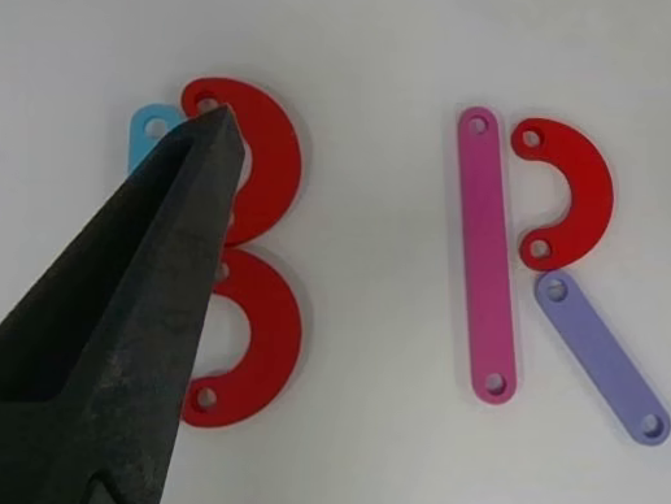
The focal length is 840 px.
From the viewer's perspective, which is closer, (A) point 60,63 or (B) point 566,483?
(B) point 566,483

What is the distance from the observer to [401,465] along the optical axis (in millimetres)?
355

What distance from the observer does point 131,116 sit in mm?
377

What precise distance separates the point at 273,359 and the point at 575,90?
180 millimetres

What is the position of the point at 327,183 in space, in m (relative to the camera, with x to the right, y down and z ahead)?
(-0.002, -0.030, 0.371)

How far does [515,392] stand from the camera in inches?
14.07

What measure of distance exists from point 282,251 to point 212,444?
81mm

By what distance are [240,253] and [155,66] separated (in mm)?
92

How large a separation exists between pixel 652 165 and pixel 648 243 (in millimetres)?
37

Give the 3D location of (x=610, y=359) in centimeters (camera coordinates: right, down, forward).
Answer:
(12.0, 4.7, 35.5)

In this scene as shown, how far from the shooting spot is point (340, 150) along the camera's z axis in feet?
1.224

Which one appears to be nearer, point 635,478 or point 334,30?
point 635,478

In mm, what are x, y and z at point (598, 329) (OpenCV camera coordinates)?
(115, 34, 357)

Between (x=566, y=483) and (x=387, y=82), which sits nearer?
(x=566, y=483)

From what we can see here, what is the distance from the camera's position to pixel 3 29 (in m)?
0.384

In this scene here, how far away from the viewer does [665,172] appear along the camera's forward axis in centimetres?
36.8

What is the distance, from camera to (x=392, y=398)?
1.177 ft

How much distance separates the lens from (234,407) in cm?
35.2

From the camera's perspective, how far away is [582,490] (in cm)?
35.2

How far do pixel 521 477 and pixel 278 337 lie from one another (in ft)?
0.382

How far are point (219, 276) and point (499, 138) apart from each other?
132mm
